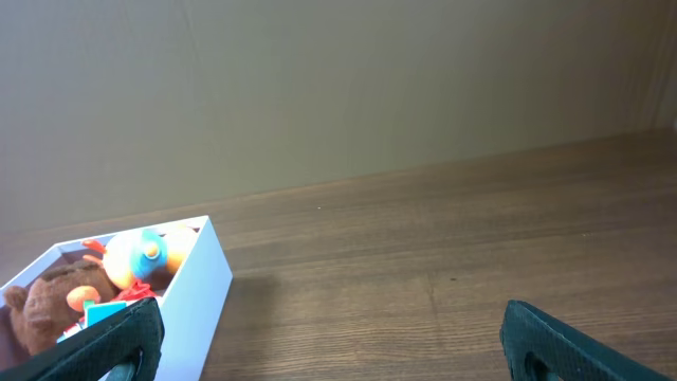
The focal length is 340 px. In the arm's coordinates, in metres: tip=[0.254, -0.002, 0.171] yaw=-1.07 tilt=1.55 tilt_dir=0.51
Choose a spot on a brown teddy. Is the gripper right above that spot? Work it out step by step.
Brown teddy: at (43, 315)
Going straight down, the gripper lands: below the picture
Offset right in the picture ≈ -0.272 m
Offset up in the picture ≈ 0.141 m
Picture right, in the arm's axes = (cos(yaw), sin(yaw)) = (cos(-1.07), sin(-1.07)) = (0.480, -0.877)
Picture up, in the arm's axes = (-sin(yaw), cos(yaw)) = (0.877, 0.480)
Move = offset right × picture right + offset up × picture up = -0.272 × (0.480, -0.877) + 0.141 × (0.877, 0.480) = (-0.007, 0.306) m
Goal = tip + move = (0.254, -0.002) + (-0.007, 0.306) = (0.247, 0.304) m
Distance to move = √((-0.007)² + 0.306²) = 0.306 m
Lined up (within 0.02 m)? 0.306 ≥ 0.02, so no
